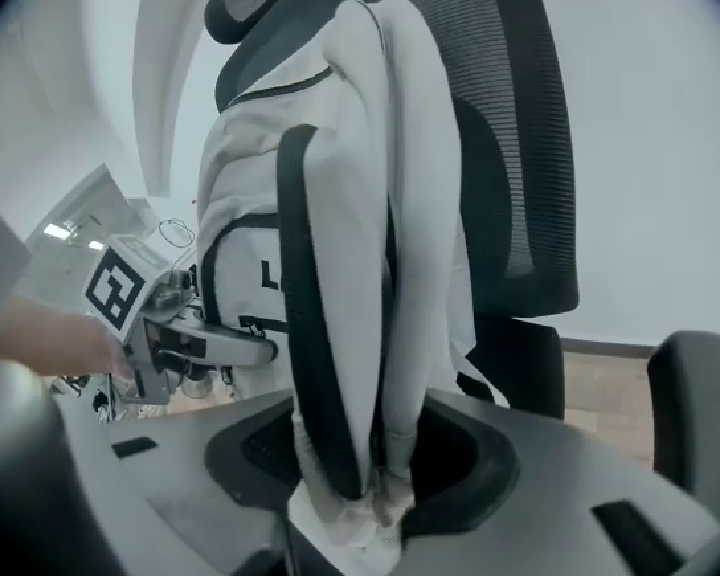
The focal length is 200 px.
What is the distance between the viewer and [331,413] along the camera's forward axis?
6.8 centimetres

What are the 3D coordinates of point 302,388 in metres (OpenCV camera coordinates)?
(-0.021, 0.037, 0.068)

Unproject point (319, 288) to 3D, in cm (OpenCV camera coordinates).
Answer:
(-1.3, 0.0, 6.3)

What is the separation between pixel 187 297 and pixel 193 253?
3.900 feet

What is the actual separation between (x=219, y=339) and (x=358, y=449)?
15.3 cm

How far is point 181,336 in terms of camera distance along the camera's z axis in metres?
0.16

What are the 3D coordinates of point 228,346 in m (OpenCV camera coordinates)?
(-0.120, 0.054, 0.161)

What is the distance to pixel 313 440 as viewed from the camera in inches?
2.79

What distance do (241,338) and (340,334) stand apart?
0.488ft

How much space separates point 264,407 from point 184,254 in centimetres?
142.2

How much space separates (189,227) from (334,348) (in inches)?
63.17

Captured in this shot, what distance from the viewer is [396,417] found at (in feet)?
0.25

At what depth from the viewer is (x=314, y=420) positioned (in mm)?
69

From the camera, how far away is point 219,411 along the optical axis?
64 mm

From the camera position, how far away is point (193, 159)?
71.8cm

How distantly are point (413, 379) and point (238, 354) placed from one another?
0.545 ft

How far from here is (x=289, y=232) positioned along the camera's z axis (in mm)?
62

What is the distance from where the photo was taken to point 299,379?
67 mm
